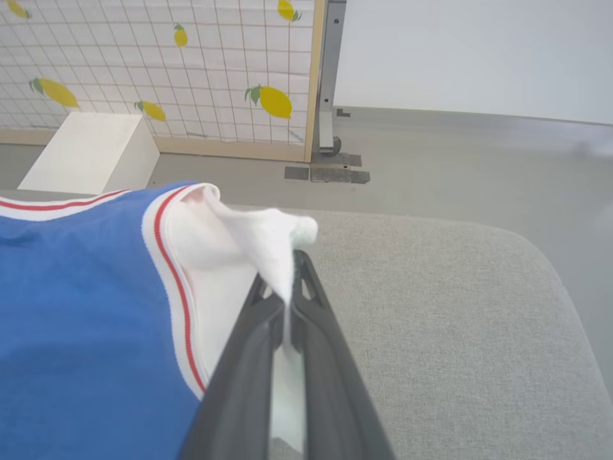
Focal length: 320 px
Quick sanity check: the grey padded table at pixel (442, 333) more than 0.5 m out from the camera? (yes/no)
no
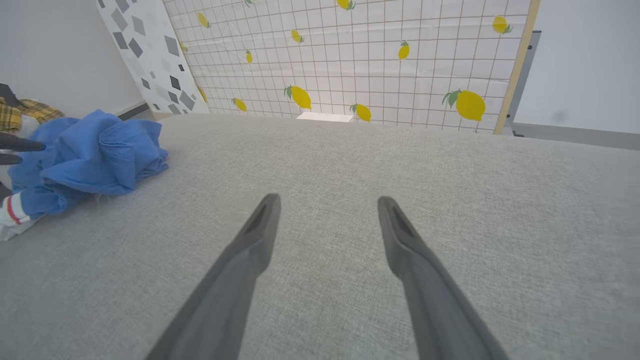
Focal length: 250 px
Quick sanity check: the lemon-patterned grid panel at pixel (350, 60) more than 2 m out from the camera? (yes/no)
no
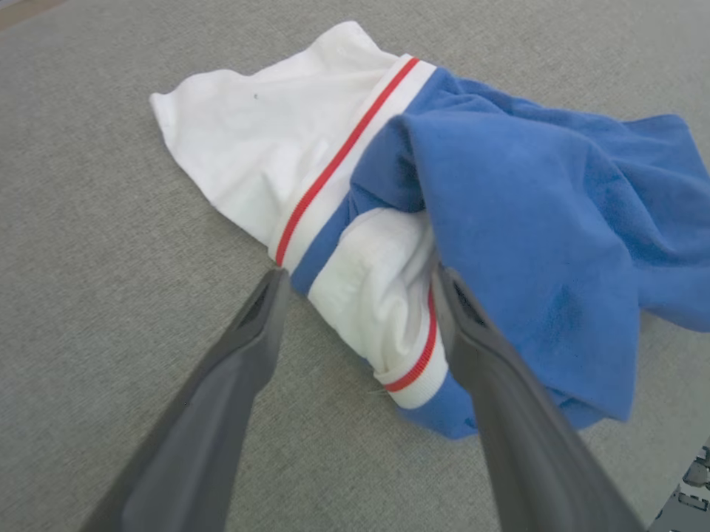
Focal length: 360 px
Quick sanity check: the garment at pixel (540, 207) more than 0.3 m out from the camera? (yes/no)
no
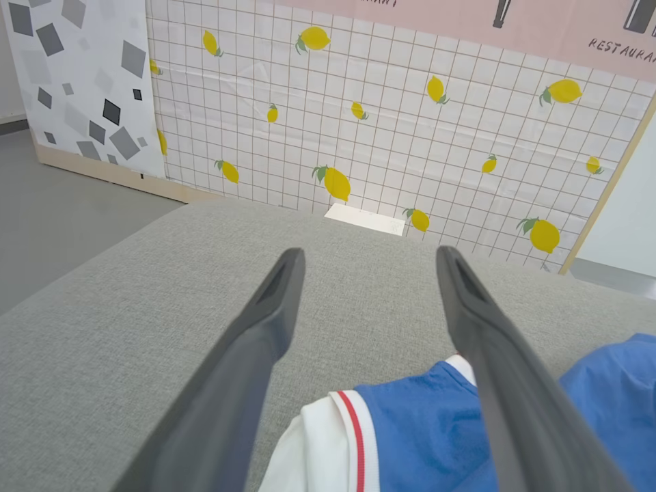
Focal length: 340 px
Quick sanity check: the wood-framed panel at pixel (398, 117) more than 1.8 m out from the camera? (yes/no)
no
